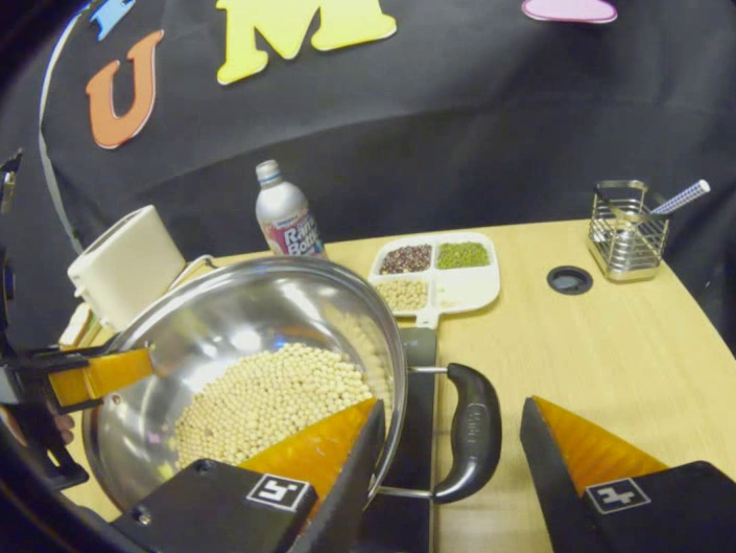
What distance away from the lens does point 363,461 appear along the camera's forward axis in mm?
106

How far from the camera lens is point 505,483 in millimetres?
177

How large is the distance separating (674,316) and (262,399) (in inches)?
15.55

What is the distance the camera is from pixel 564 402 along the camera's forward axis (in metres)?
0.216

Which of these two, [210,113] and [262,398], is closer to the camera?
[262,398]

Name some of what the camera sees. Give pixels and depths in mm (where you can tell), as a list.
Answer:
- wire holder (623, 234)
- pot (232, 320): 295 mm
- cooktop (414, 351): 263 mm

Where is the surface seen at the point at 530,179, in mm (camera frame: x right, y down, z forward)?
(282, -200, 527)

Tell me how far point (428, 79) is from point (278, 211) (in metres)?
0.351

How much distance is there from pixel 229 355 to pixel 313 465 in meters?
0.222

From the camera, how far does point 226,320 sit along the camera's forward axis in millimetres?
295

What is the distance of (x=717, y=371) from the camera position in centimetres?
16.2

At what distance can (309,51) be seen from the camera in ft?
1.551

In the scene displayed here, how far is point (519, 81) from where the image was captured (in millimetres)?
422

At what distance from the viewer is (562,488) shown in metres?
0.071

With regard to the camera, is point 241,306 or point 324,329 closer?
point 324,329

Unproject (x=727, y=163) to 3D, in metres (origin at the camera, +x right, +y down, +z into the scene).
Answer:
(0.683, -0.269, 0.332)

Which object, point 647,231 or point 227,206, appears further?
point 227,206

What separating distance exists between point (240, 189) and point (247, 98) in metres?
0.217
